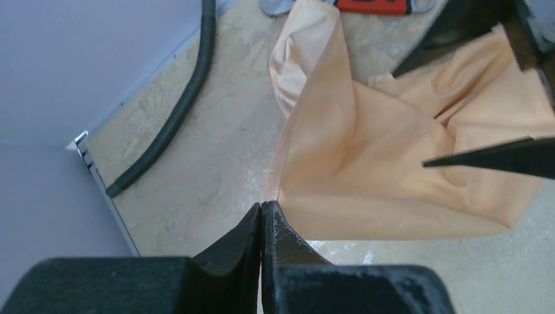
How far into the scene is the spot at (444, 154), counting from the camera? Report lengths in meters. Return JSON. Answer: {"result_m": 0.341}
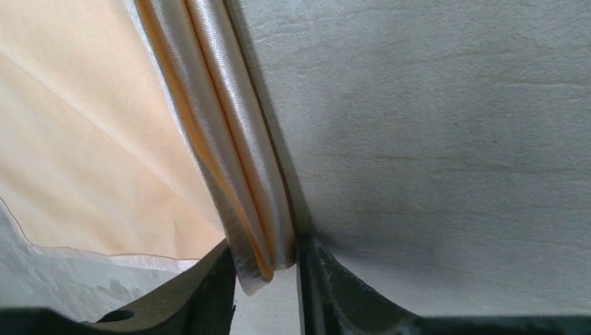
How far into the scene is the spot at (30, 238), counting from the camera? Report lengths in meters. Return JSON. Answer: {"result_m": 0.274}
